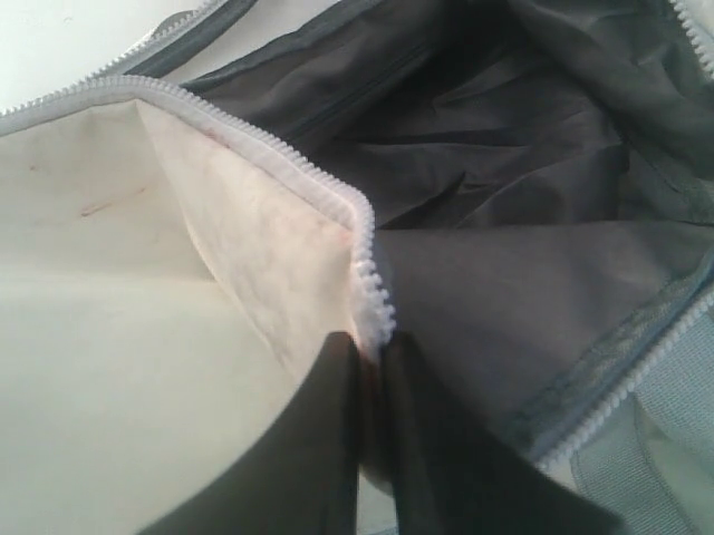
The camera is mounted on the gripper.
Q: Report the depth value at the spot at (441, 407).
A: 0.085 meters.
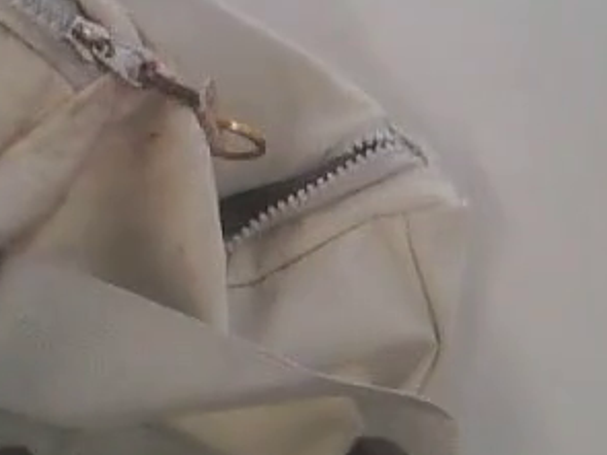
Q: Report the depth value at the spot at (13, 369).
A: 0.243 meters.
